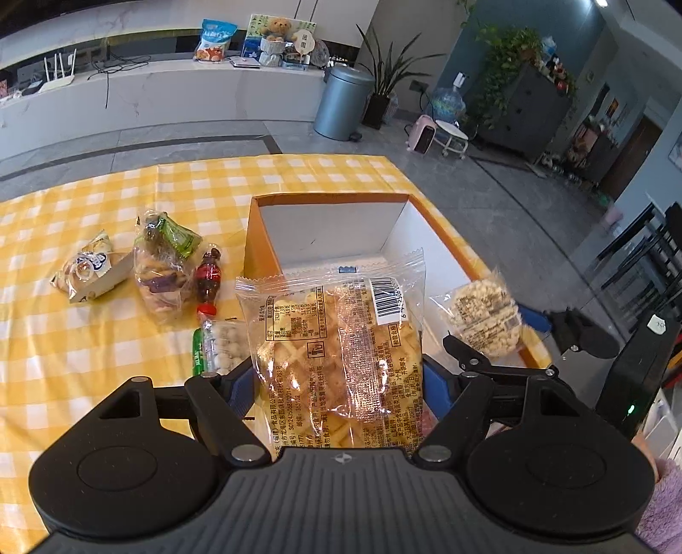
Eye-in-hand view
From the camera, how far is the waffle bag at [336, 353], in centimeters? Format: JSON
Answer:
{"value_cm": 12.5}
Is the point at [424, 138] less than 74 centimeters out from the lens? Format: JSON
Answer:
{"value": false}
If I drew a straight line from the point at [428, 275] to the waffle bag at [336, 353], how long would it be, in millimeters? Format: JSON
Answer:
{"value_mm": 288}
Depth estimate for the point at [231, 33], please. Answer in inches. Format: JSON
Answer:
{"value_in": 46.7}
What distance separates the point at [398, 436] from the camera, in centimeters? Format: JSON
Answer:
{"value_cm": 11.6}
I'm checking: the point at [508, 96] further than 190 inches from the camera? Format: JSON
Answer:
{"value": false}
